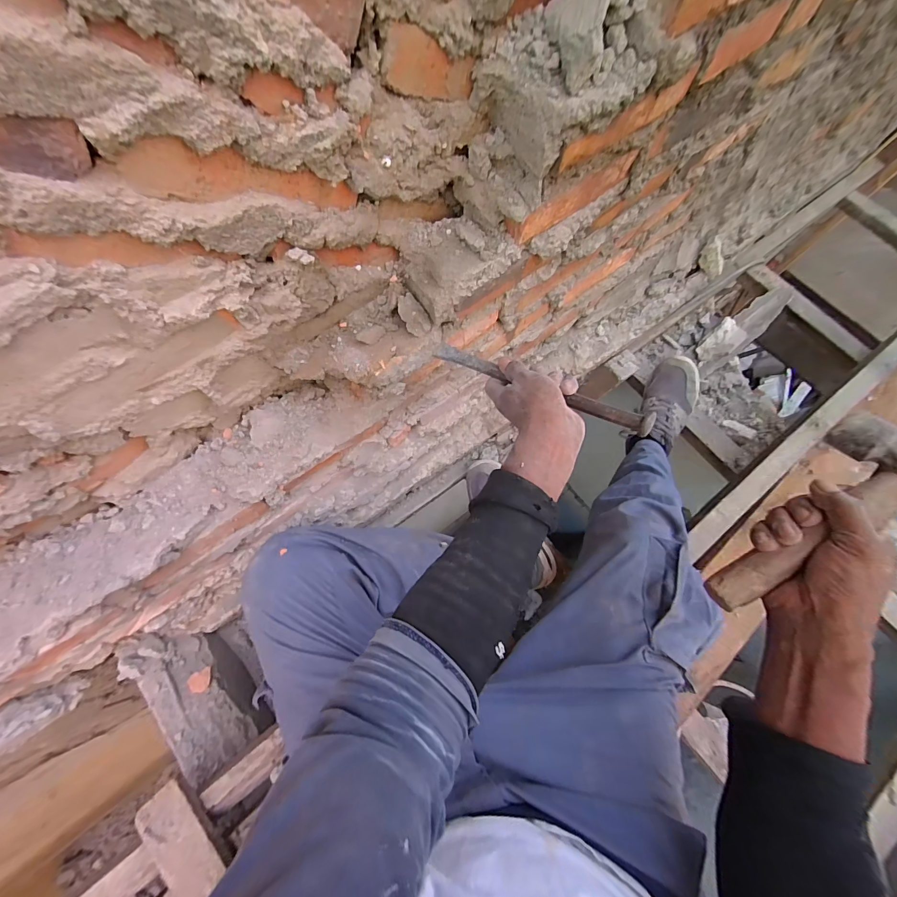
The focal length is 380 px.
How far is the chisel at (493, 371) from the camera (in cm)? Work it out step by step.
Edge pixels: (433, 353), (653, 426)
Physical size ≈ 27.0 cm
Size in the image = √((653 - 433)² + (426 - 353)²) = 232 px
Depth = focal length × physical size / size in the image = 380 × 27.0 / 232 = 44.2 cm
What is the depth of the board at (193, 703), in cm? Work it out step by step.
Edge pixels: (127, 639), (215, 778)
Physical size ≈ 25.8 cm
Size in the image = √((215 - 127)² + (778 - 639)²) = 165 px
Depth = focal length × physical size / size in the image = 380 × 25.8 / 165 = 59.4 cm
